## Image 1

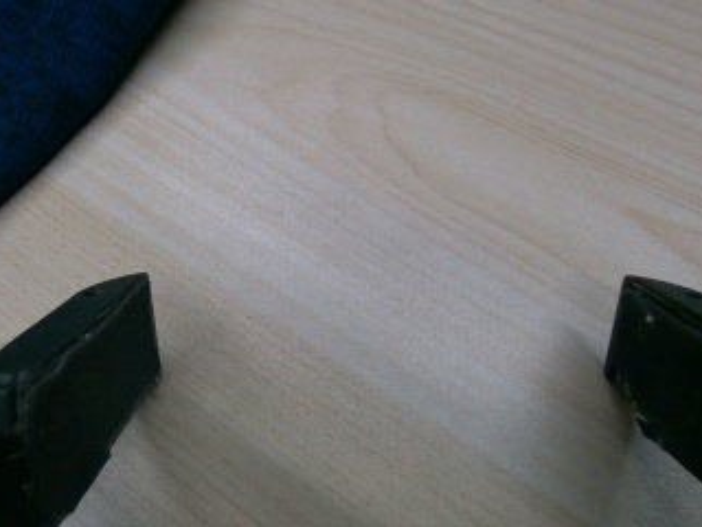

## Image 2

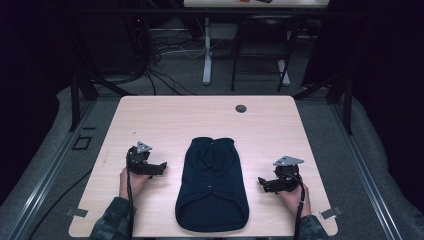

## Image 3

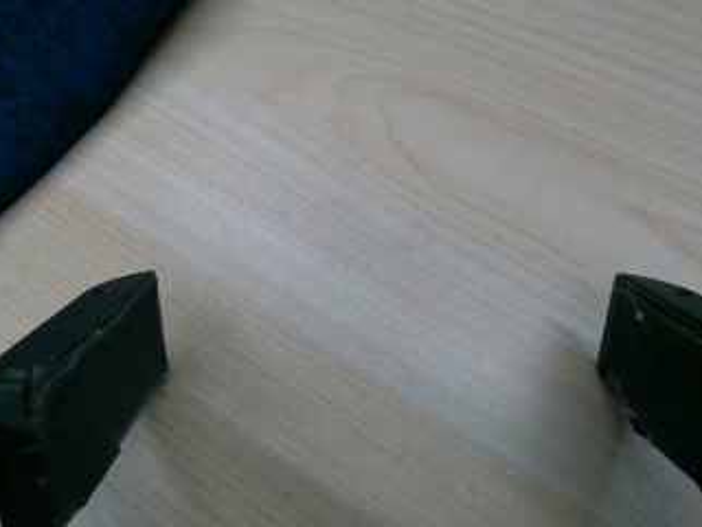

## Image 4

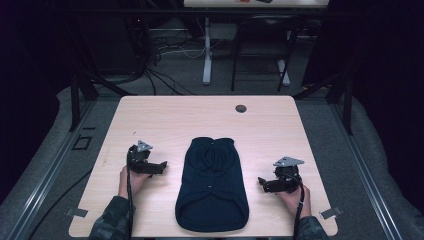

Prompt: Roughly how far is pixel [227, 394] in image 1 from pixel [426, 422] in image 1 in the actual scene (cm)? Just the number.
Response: 4.1

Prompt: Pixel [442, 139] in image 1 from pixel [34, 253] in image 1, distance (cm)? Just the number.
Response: 10.6

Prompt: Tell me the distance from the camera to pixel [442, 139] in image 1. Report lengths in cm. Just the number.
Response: 12.8

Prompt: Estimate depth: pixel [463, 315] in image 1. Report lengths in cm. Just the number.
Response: 10.6

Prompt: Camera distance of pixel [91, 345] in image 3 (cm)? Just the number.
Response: 6.3

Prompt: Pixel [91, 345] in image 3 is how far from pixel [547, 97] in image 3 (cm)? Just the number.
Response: 13.1

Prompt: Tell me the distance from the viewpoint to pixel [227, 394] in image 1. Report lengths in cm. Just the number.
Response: 9.7

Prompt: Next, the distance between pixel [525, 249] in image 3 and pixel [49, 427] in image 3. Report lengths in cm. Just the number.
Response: 10.0

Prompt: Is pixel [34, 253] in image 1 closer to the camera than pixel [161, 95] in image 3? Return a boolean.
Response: True

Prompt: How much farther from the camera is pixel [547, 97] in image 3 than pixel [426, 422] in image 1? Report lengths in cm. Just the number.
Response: 4.1

